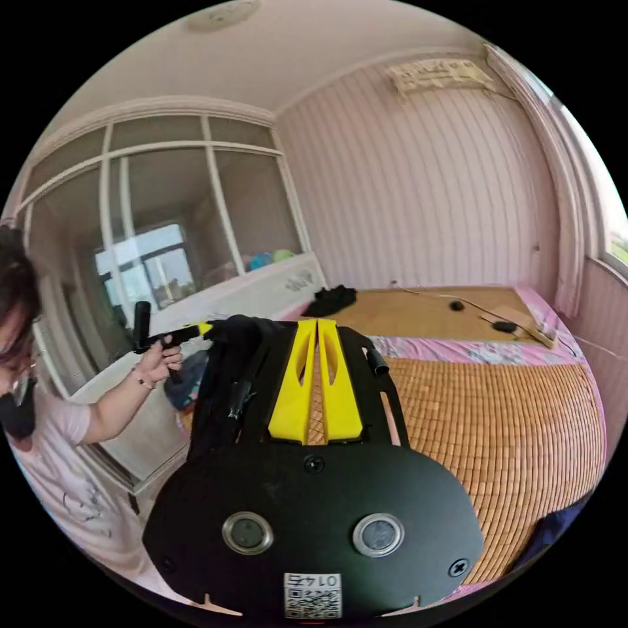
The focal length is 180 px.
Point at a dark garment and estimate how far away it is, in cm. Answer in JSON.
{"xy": [328, 301], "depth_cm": 164.9}
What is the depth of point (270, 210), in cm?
178.4
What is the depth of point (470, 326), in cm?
79.0
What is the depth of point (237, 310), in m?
1.328
